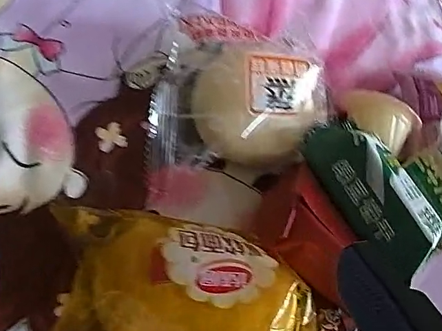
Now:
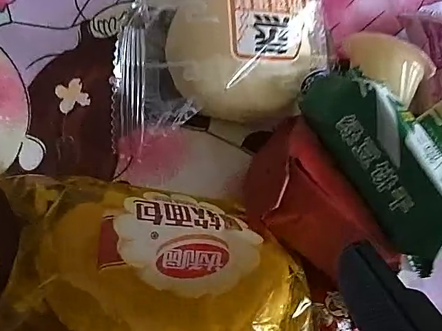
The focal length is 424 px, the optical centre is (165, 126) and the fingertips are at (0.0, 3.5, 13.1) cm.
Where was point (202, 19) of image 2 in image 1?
[226, 80]
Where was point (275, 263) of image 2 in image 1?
[287, 282]
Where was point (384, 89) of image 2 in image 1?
[374, 139]
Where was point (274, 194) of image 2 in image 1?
[281, 225]
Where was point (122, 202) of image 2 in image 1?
[167, 232]
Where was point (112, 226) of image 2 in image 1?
[161, 252]
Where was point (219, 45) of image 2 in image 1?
[238, 102]
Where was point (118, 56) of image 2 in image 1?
[154, 106]
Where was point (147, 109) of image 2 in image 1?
[175, 152]
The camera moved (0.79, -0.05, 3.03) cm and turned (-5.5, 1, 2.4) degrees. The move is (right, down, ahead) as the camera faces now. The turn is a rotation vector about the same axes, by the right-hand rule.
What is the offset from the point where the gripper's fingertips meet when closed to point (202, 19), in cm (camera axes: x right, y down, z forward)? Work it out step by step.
Same point in image 1: (226, 80)
Lens distortion: too large to triangulate
Estimated depth ≈ 13.4 cm
Right of the camera = (x - centre x) · depth / focal length = (202 - 165) · 13.4 / 424 = 1.2 cm
Down from the camera = (y - centre y) · depth / focal length = (19 - 126) · 13.4 / 424 = -3.4 cm
Offset = (right, down, depth) - fingertips = (1.2, -3.4, 13.4) - (0.0, 3.5, 13.1) = (1.2, -6.9, 0.3) cm
Is that point where the fingertips would close? no
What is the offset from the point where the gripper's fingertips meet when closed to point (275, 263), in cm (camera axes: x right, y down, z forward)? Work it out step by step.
Same point in image 1: (287, 282)
Lens distortion: too large to triangulate
Estimated depth ≈ 11.2 cm
Right of the camera ≈ 3.1 cm
Down from the camera ≈ 3.8 cm
Offset = (right, down, depth) - fingertips = (3.1, 3.8, 11.2) - (0.0, 3.5, 13.1) = (3.1, 0.3, -1.9) cm
Is that point where the fingertips would close? maybe
